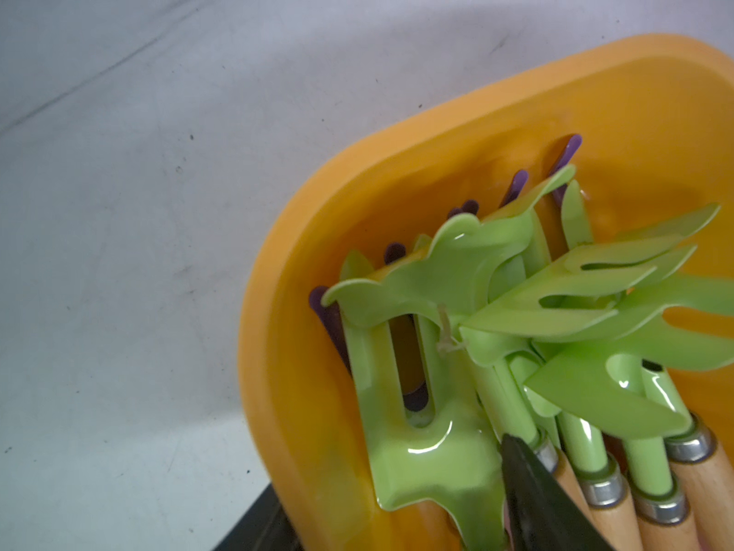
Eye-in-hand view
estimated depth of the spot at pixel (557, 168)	10.3 cm
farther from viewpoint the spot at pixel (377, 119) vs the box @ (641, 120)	the spot at pixel (377, 119)
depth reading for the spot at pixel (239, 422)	12.9 cm
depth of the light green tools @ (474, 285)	9.4 cm
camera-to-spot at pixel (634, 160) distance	9.8 cm
